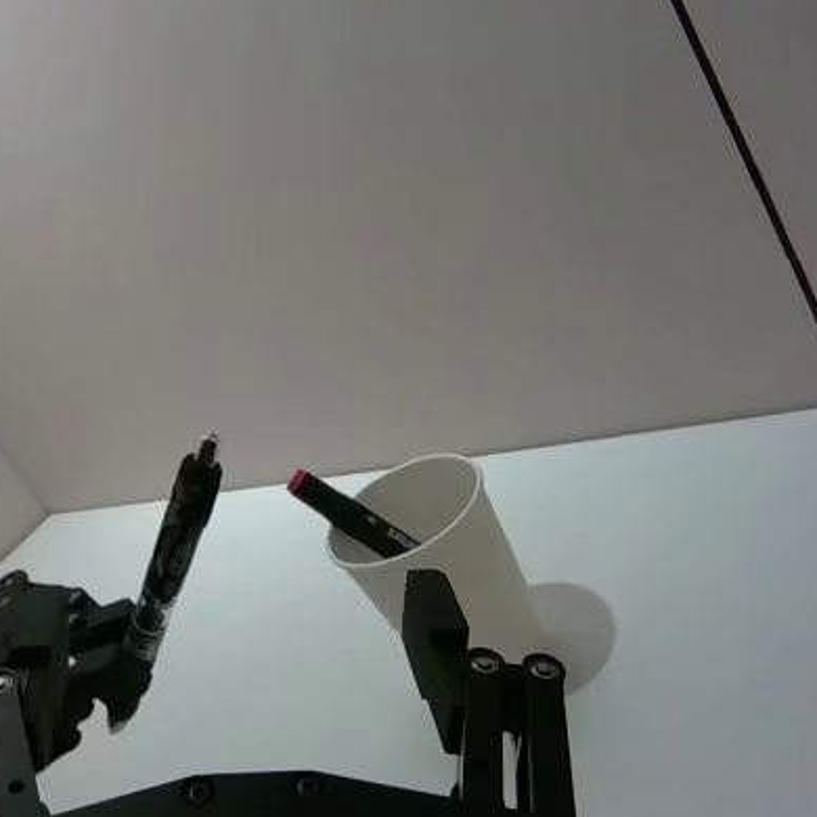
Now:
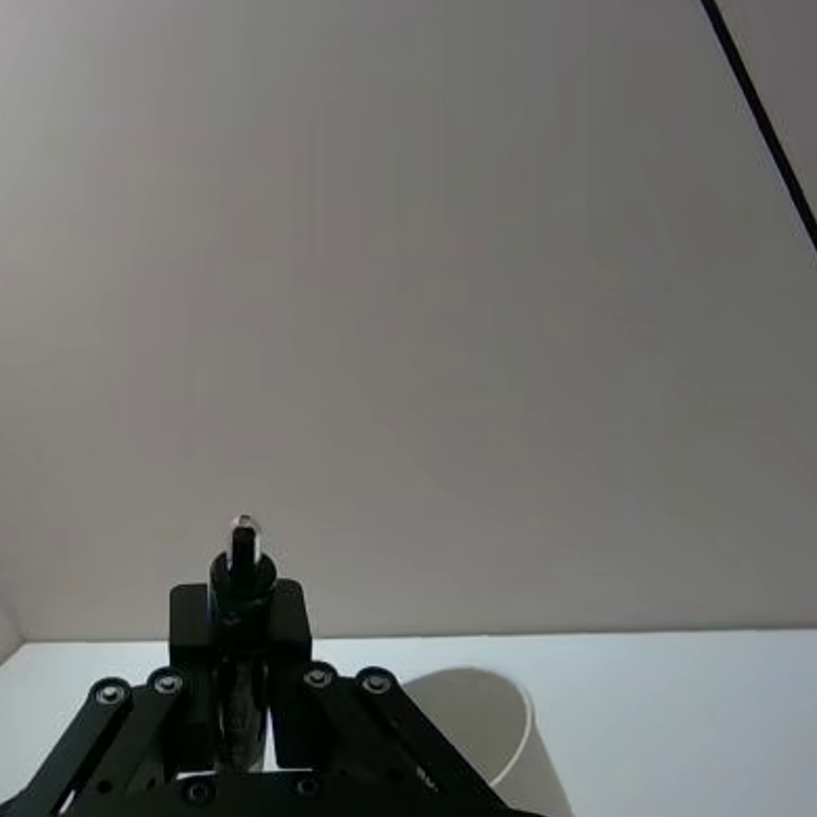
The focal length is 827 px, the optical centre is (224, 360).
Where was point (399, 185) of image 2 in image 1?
[365, 53]
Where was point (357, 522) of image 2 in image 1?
[344, 360]
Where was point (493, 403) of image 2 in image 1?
[454, 242]
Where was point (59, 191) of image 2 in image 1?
[60, 82]
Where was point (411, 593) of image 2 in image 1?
[394, 418]
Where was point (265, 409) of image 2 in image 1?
[258, 267]
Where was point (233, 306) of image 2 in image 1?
[225, 176]
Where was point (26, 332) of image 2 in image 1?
[37, 216]
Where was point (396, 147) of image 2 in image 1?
[361, 19]
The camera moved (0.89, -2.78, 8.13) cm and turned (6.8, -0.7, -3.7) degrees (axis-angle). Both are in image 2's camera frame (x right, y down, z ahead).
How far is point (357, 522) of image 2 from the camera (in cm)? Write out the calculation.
Match in image 1: (344, 360)
Lens distortion: small
With the camera's turn undone = (344, 360) rotated by (-6.8, 0.7, 3.7) degrees = (352, 467)
Shift in y = 467 - 522 = -55 px
Pixels from centre = 467 - 360 = 107 px
Depth = (focal length * move down - pixels from centre * move ahead) / shift = (827 * (-2.78) - 107 * 8.13) / (-55) = (-2299.06 - 869.91) / (-55) = -3168.97 / (-55) = 57.6 cm
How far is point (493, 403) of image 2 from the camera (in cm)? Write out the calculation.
Match in image 1: (454, 242)
Lens distortion: small
With the camera's turn undone = (454, 242) rotated by (-6.8, 0.7, 3.7) degrees = (467, 356)
Shift in y = 356 - 403 = -47 px
Pixels from centre = 356 - 360 = -4 px
Depth = (focal length * move down - pixels from centre * move ahead) / shift = (827 * (-2.78) - (-4) * 8.13) / (-47) = (-2299.06 - (-32.52)) / (-47) = -2266.54 / (-47) = 48.2 cm
